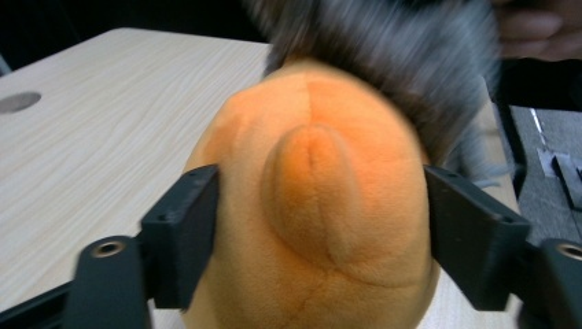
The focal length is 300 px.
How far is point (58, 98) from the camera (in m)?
0.350
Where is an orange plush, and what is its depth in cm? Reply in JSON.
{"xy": [321, 263], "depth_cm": 7.6}
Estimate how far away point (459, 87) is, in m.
0.109
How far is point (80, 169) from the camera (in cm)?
25.8
